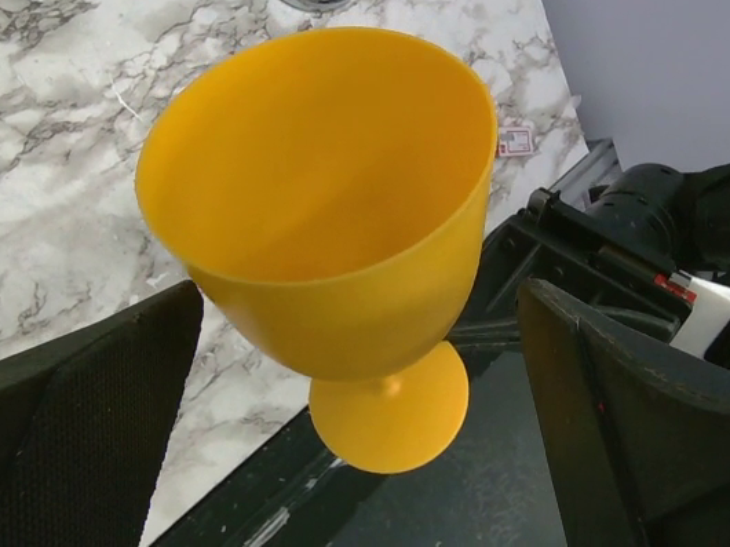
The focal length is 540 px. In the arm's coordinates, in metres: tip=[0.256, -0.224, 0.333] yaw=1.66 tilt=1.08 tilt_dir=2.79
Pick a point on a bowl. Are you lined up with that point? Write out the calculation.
Bowl: at (318, 203)
Where the gripper would land if lowered straight down: (359, 290)
Error right in the image ~ 0.008 m (measured parallel to the ground, though from here the point appears left of the landing spot)
Error up in the image ~ 0.026 m
Image right, in the arm's axes = (cos(yaw), sin(yaw)) = (cos(1.66), sin(1.66)) = (-0.089, 0.996)
Image up, in the arm's axes = (-sin(yaw), cos(yaw)) = (-0.996, -0.089)
Move = error right * image right + error up * image up = 0.008 * (-0.089, 0.996) + 0.026 * (-0.996, -0.089) = (-0.027, 0.006) m
New position = tip + move = (0.256, -0.224) + (-0.027, 0.006) = (0.229, -0.218) m
Length of the move = sqrt((-0.027)**2 + 0.006**2) = 0.028 m
Lined up (within 0.02 m)? 0.028 >= 0.02, so no
